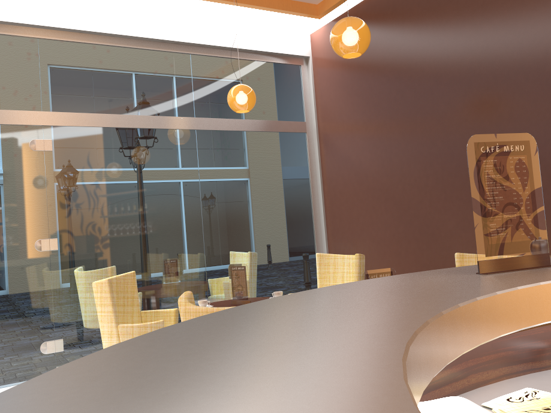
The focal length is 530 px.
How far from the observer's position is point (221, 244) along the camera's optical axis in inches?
245

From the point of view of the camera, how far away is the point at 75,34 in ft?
18.3

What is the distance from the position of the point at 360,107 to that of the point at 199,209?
2.21 meters

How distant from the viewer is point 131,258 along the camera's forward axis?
5.70 m

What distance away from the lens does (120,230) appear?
5661 millimetres

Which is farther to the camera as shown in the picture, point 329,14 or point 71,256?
point 329,14

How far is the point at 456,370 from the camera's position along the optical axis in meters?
1.37

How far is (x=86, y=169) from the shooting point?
553 centimetres

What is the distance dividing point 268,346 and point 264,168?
5807mm

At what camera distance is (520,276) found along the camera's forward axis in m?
1.43

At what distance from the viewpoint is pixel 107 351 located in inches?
35.0

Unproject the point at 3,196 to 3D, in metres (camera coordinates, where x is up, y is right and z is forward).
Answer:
(0.10, -2.62, 5.13)

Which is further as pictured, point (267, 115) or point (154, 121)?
point (267, 115)

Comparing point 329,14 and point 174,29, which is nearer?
point 174,29

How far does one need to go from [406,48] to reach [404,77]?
0.29 m

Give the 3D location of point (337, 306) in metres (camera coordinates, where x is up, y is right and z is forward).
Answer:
(-0.22, 0.14, 1.18)

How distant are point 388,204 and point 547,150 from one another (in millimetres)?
2035

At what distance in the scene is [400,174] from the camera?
18.5ft

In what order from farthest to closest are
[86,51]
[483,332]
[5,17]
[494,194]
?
[86,51], [5,17], [494,194], [483,332]

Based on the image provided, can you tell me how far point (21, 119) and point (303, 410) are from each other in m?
5.47

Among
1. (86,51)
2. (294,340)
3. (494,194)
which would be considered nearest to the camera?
(294,340)

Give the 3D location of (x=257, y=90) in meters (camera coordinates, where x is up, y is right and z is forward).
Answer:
(1.46, -0.22, 6.63)

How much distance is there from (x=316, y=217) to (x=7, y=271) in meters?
3.61
